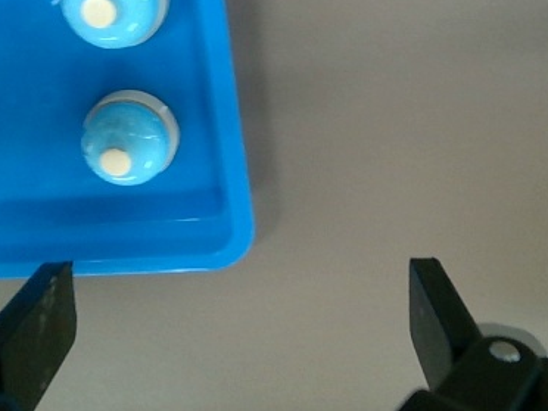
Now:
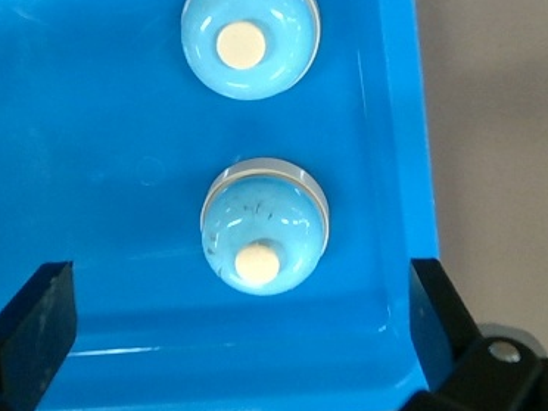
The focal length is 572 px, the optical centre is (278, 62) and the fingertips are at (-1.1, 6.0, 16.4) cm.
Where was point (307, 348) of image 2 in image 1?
[162, 226]
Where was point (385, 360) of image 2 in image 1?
[214, 235]
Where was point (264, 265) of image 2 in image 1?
[120, 163]
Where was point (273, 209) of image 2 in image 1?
[127, 125]
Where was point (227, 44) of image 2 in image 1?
[90, 11]
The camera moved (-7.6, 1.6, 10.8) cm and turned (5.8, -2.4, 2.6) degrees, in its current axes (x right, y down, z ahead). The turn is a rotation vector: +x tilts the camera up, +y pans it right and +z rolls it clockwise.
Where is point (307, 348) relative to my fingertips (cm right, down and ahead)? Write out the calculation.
Same point in image 1: (162, 226)
Lens distortion: small
With the camera's turn undone = (162, 226) rotated by (-5.8, 2.4, -2.6) degrees = (192, 294)
Shift in x = 192 - 307 = -115 px
Pixels from centre = 192 - 278 = -86 px
Depth = (focal length × move right - pixels from centre × move ahead) / shift = (572 × (-7.6) - (-86) × 10.8) / (-115) = (-4347.2 - (-928.8)) / (-115) = -3418.4 / (-115) = 29.7 cm
Right of the camera ≈ 1.5 cm
Down from the camera ≈ 15.0 cm
From the fingertips = (right, down, depth) - fingertips = (1.5, 15.0, 29.7) - (-1.1, 6.0, 16.4) = (2.6, 9.0, 13.3) cm
Between the fingers? no
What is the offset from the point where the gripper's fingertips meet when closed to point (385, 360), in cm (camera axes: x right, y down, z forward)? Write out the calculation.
Same point in image 1: (214, 235)
Lens distortion: small
With the camera's turn undone = (214, 235) rotated by (-5.8, 2.4, -2.6) degrees = (246, 302)
Shift in x = 246 - 385 = -139 px
Pixels from centre = 246 - 278 = -32 px
Depth = (focal length × move right - pixels from centre × move ahead) / shift = (572 × (-7.6) - (-32) × 10.8) / (-139) = (-4347.2 - (-345.6)) / (-139) = -4001.6 / (-139) = 28.8 cm
Right of the camera = (x - centre x) × depth / focal length = (385 - 278) × 28.8 / 572 = 5.4 cm
Down from the camera = (y - centre y) × depth / focal length = (360 - 62) × 28.8 / 572 = 15.0 cm
From the fingertips = (right, down, depth) - fingertips = (5.4, 15.0, 28.8) - (-1.1, 6.0, 16.4) = (6.5, 9.0, 12.4) cm
Between the fingers? no
